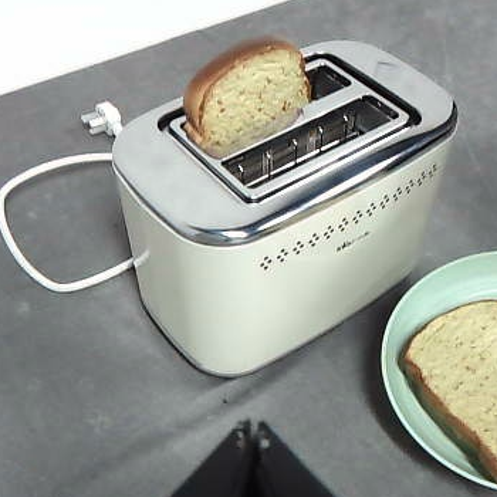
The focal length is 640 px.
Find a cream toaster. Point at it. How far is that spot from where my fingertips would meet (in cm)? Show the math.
Where the fingertips would meet: at (251, 443), depth ~ 13.3 cm
Cream toaster: at (261, 244), depth ~ 41.4 cm
Forward = object depth - fingertip depth = 41.4 - 13.3 = 28.1 cm
Right of the fingertips ~ 0.6 cm
Down from the fingertips ~ -7.1 cm
Straight-line distance = sqrt(forward**2 + right**2 + down**2) = sqrt(28.1**2 + 0.6**2 + (-7.1)**2) = 29.0 cm
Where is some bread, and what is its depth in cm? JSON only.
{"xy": [489, 368], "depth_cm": 49.8}
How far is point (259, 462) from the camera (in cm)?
11.1
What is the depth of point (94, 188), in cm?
70.0
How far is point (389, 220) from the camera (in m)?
0.490
